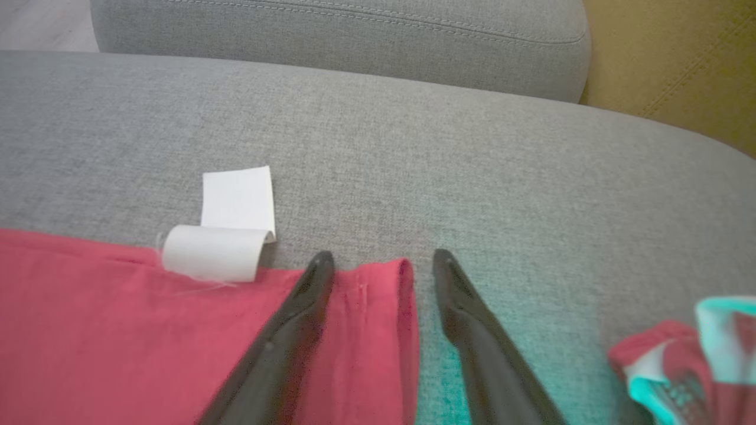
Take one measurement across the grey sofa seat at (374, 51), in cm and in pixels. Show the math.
True span ~ 51.4 cm
Edges: (101, 51), (589, 51)
Span in pixels = 589 - 101 = 488 px
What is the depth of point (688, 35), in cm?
23.6
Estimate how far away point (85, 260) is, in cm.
8.6
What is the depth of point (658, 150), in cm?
17.1
